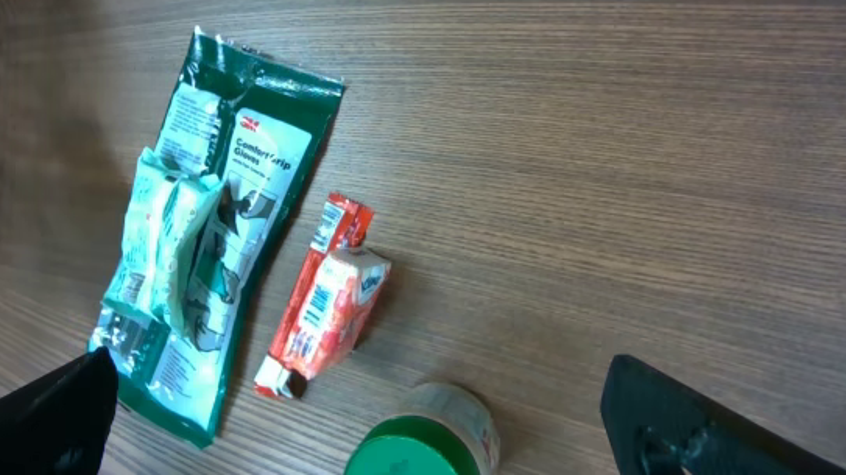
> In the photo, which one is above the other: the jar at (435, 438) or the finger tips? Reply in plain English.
In the photo, the finger tips are above the jar at (435, 438).
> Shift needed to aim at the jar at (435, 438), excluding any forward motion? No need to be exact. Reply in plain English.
1 inch right and 5 inches down in the end effector's frame.
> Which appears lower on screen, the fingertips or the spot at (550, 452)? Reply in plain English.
The spot at (550, 452) is lower in the photo.
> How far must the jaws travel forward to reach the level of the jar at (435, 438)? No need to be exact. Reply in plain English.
The jar at (435, 438) is 4 inches ahead.
